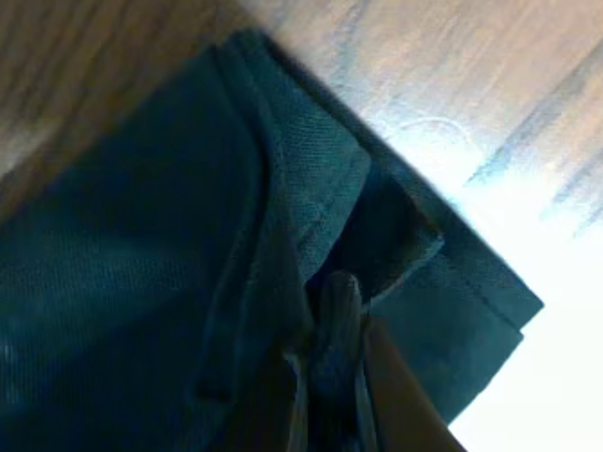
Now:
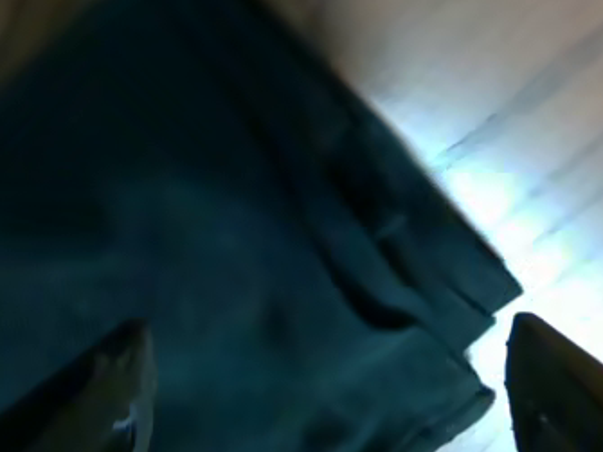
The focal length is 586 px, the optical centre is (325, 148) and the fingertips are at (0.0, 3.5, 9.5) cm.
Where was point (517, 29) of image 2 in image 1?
[511, 73]
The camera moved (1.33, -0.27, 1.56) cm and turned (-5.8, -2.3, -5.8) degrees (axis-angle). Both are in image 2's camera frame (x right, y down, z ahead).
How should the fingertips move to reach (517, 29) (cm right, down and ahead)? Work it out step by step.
Match in image 1: (511, 73)
Lens distortion: small
Without the rotation = (511, 73) rotated by (5.8, 2.3, 5.8) degrees = (551, 31)
Disparity in x = 551 - 517 = 34 px
Pixels from centre = 551 - 325 = 226 px
Depth = (focal length · move right - pixels from centre · move ahead) / disparity = (586 · 1.33 - 226 · 1.56) / 34 = (779.38 - 352.56) / 34 = 426.82 / 34 = 12.6 cm
Right of the camera = (x - centre x) · depth / focal length = (517 - 325) · 12.6 / 586 = 4.1 cm
Down from the camera = (y - centre y) · depth / focal length = (29 - 148) · 12.6 / 586 = -2.6 cm
From the fingertips = (right, down, depth) - fingertips = (4.1, -2.6, 12.6) - (0.0, 3.5, 9.5) = (4.1, -6.1, 3.1) cm
Between the fingers? no
